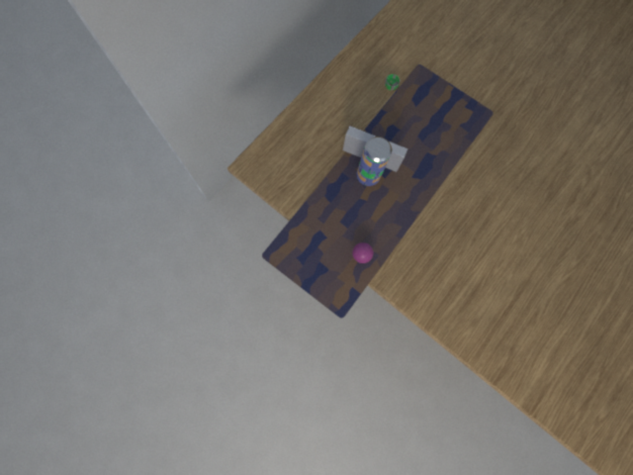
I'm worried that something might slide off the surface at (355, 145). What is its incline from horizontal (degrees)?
90 deg.
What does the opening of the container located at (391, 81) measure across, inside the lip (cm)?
3.1 cm.
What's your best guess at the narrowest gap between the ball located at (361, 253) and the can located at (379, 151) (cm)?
13.5 cm.
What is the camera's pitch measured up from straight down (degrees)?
14 deg.
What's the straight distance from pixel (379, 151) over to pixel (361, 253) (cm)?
20.4 cm.
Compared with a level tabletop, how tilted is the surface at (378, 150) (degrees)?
0 deg.
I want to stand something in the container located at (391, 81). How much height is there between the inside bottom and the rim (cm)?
1.2 cm.
